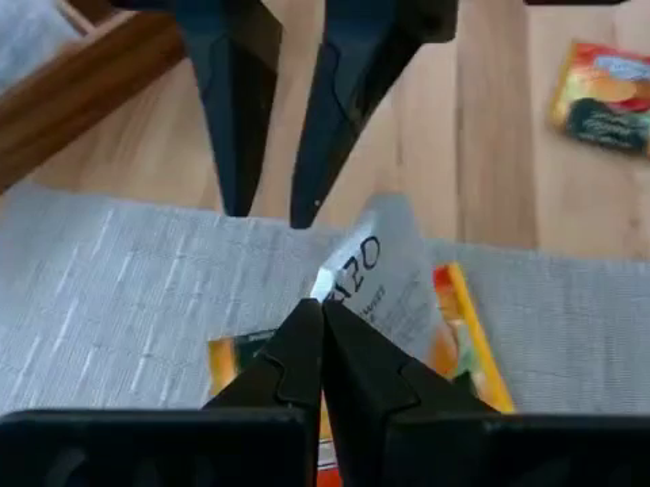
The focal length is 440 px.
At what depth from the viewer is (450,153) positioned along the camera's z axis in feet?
0.871

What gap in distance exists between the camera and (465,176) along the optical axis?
25.9cm

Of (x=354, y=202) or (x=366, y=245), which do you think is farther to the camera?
(x=354, y=202)

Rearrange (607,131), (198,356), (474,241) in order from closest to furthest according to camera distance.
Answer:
(198,356) → (474,241) → (607,131)

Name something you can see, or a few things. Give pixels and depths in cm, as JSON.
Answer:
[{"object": "mat", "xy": [542, 338], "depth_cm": 21.8}]

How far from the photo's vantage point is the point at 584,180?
0.256 meters

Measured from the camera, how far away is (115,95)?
0.276 metres

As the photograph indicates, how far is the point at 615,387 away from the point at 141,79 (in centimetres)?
31.8

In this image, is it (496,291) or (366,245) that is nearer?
(366,245)

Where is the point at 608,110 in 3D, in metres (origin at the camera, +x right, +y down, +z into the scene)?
(0.168, -0.079, 0.275)

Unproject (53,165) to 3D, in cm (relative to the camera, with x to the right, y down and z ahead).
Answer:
(-17.5, -5.0, 26.8)

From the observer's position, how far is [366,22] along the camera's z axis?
0.367ft

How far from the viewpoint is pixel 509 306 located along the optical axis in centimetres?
22.5

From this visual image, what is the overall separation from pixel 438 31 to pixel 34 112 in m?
0.233

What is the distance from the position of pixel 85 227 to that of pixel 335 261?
0.634 ft

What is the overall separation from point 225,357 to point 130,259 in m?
0.081

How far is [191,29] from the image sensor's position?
124 millimetres

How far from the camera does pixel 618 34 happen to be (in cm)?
30.5
